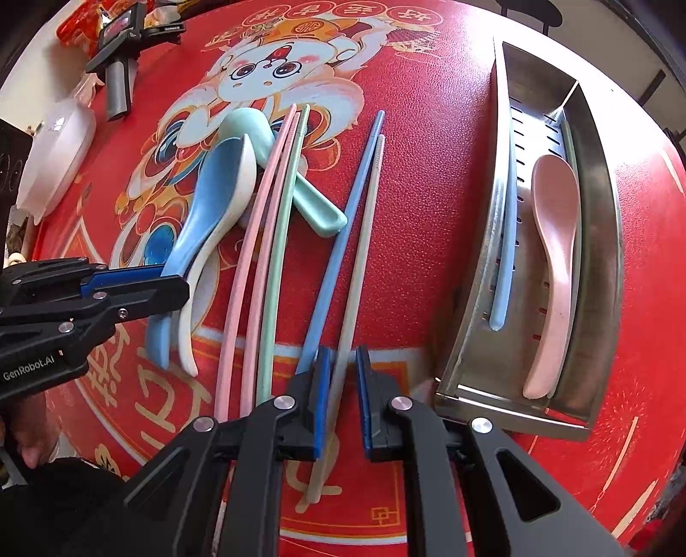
### Estimate the camera's range to the spot at (146, 220).
Its depth is about 16.8 cm.

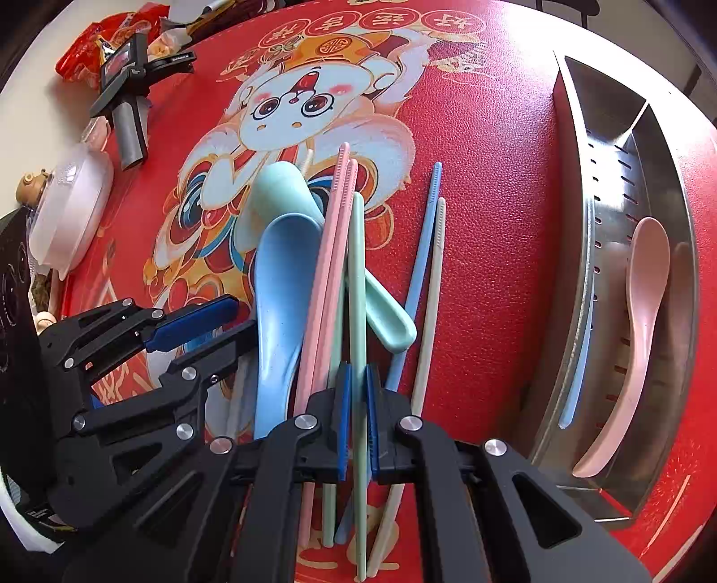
### Estimate the camera's range to the spot at (430, 166).
Its depth is about 14.5 cm.

